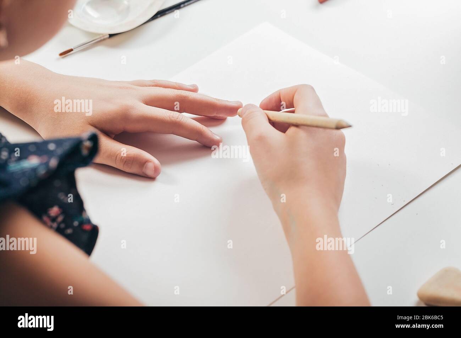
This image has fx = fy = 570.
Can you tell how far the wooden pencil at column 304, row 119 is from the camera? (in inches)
15.2 in
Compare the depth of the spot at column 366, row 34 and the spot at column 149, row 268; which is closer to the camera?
The spot at column 149, row 268
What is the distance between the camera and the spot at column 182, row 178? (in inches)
17.1 in
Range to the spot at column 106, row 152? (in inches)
16.9 in
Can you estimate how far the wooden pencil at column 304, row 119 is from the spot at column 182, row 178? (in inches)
4.2 in
